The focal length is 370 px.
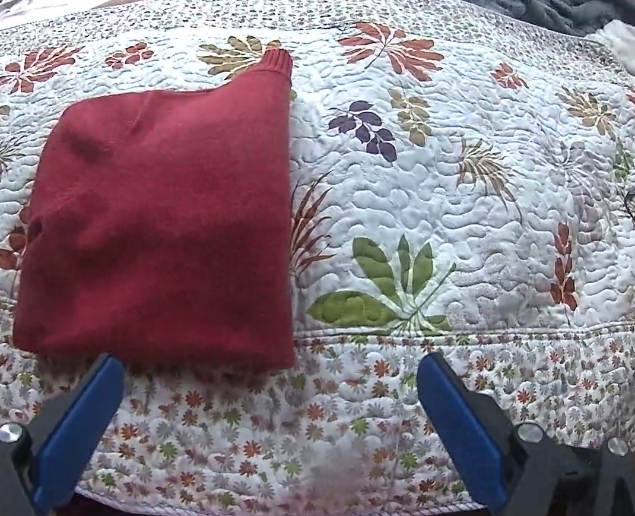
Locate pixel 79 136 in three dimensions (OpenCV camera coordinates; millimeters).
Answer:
(-225, -119, 282)

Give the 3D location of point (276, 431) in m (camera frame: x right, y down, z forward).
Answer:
(-0.029, 0.133, 0.256)

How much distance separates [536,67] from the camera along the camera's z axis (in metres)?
0.51

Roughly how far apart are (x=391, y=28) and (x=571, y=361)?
51.8 cm

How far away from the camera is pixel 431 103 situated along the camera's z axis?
0.41 m

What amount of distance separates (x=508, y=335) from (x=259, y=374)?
227 millimetres

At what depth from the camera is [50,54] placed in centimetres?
43.6

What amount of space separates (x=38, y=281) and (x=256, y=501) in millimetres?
241

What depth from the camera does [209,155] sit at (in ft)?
0.93

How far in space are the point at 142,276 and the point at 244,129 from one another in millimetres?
149

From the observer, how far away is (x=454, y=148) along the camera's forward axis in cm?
38.0

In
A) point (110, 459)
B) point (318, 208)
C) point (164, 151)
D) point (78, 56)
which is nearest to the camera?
point (110, 459)

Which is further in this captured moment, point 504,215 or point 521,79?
point 521,79

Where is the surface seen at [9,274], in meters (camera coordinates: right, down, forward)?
(-0.304, 0.016, 0.267)

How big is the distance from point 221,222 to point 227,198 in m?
0.02

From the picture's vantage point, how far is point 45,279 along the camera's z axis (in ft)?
0.75

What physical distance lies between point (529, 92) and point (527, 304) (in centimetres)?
35.2

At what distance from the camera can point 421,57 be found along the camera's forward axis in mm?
458

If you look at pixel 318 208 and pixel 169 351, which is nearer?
pixel 169 351

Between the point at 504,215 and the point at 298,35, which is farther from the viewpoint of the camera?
the point at 298,35

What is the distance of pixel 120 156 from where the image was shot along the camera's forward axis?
286 millimetres

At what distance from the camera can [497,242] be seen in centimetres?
32.9

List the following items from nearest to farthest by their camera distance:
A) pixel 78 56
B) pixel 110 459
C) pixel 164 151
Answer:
pixel 110 459
pixel 164 151
pixel 78 56
